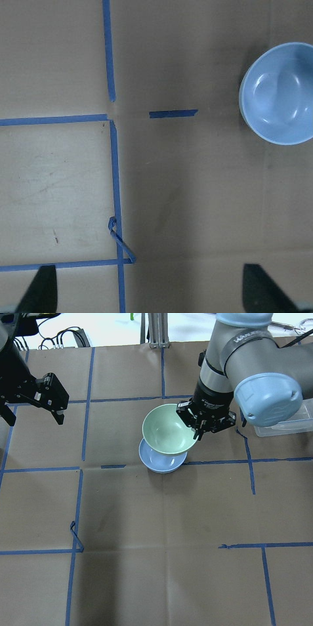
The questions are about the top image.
* **jaw alignment to the blue bowl @ 280,93:** 22 cm to the right / 12 cm up
* **depth at the blue bowl @ 280,93:** 45 cm
